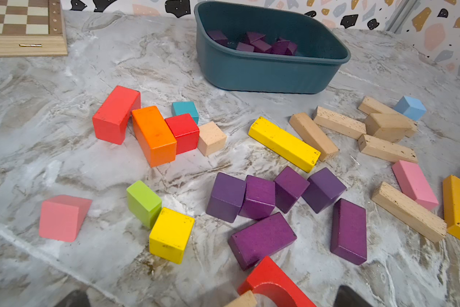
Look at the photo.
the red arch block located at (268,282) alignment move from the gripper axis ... right by 42 mm; down by 72 mm
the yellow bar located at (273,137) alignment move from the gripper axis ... right by 77 mm; down by 26 mm
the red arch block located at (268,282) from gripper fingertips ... 105 mm
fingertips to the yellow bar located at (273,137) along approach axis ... 227 mm
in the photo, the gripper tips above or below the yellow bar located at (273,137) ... below
